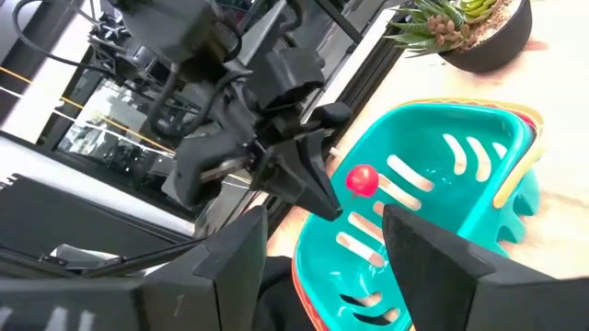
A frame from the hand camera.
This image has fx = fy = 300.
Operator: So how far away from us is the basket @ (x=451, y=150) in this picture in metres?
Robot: That's 0.320 m.
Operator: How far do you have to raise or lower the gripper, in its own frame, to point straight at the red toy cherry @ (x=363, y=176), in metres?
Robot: Move the gripper 0.040 m down.
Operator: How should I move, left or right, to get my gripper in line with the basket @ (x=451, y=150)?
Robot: The basket @ (x=451, y=150)? right.
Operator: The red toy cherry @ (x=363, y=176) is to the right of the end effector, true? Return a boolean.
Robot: True
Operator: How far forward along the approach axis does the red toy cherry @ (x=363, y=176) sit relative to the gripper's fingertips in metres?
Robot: Approximately 0.135 m.
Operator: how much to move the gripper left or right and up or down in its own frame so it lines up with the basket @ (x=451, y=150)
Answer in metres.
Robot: It's 0.151 m right and 0.041 m down in the gripper's frame.
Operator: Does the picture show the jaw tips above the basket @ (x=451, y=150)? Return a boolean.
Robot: False.
